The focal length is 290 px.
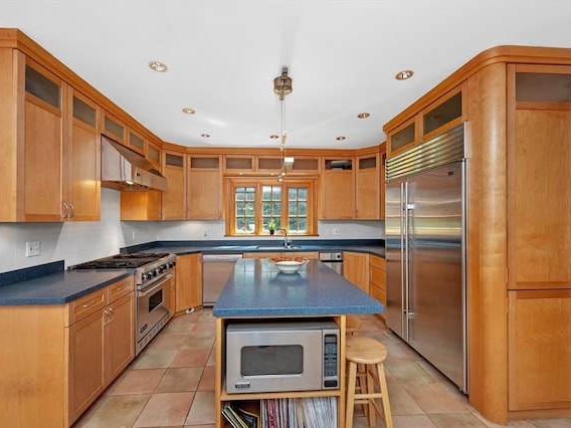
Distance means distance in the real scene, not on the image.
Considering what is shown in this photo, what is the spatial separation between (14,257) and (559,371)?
12.9 ft

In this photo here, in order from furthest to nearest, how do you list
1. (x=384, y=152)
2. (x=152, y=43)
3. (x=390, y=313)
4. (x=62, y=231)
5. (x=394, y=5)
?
(x=384, y=152), (x=390, y=313), (x=62, y=231), (x=152, y=43), (x=394, y=5)

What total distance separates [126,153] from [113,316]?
1616mm

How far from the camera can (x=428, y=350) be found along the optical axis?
259cm

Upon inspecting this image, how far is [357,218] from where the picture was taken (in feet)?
15.3

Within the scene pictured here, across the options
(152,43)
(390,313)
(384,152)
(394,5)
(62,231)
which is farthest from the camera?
(384,152)

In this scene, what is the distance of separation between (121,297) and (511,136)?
3221 mm

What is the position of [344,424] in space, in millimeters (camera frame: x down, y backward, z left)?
(1170, -1603, -324)

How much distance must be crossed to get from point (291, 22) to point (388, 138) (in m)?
2.16

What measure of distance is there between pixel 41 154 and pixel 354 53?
7.43 ft

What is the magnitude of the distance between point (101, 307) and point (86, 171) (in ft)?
3.79

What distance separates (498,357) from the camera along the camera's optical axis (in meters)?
1.99

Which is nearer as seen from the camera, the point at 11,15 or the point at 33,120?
the point at 11,15

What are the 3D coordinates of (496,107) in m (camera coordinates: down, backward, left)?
(-0.73, -1.99, -1.43)

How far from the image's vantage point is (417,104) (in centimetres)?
276

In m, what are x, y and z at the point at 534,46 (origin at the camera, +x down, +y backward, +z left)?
(-1.13, -1.99, -1.67)

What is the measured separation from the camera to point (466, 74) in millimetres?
2156

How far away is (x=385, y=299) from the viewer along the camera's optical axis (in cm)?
351

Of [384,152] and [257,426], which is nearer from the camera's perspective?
[257,426]

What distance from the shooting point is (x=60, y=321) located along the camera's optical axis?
171 centimetres

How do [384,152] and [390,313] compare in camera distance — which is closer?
[390,313]

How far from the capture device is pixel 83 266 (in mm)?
2629

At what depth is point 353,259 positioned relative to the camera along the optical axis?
436 cm
